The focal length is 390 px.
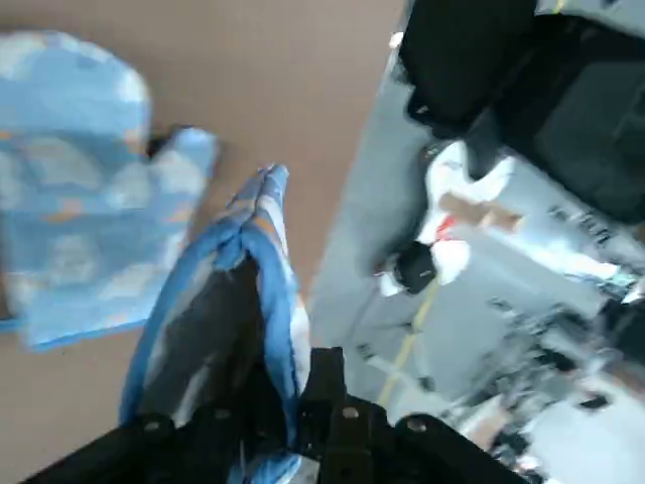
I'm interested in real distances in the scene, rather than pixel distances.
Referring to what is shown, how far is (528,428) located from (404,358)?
3.648 ft

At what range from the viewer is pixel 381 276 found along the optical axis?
2.17 m

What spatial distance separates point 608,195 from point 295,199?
0.95 m

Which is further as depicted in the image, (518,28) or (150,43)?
(518,28)

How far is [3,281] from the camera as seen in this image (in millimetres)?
319

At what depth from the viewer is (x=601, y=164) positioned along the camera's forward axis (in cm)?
102.8

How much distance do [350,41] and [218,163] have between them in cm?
19.2

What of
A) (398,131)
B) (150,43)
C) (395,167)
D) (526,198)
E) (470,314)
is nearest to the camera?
(150,43)

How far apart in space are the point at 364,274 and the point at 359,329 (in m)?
0.44

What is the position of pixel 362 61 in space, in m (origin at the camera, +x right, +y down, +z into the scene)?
(0.041, -0.208, 0.436)

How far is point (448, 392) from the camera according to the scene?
386.8 centimetres

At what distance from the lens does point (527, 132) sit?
113.5cm

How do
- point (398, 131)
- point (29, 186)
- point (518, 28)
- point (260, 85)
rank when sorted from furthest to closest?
point (398, 131), point (518, 28), point (260, 85), point (29, 186)

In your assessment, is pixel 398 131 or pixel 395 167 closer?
pixel 398 131

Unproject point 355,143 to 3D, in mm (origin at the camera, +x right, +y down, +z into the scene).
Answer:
(37, -130, 493)

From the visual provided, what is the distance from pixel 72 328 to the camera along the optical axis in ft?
1.17

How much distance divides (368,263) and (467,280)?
3.748ft

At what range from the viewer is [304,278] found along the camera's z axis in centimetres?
56.0

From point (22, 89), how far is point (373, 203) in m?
1.65

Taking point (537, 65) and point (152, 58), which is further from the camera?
point (537, 65)

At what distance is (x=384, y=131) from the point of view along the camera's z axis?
1.64 metres

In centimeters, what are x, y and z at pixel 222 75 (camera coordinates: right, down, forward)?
(-9.3, -15.3, 34.8)

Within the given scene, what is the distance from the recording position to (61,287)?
33.2 cm
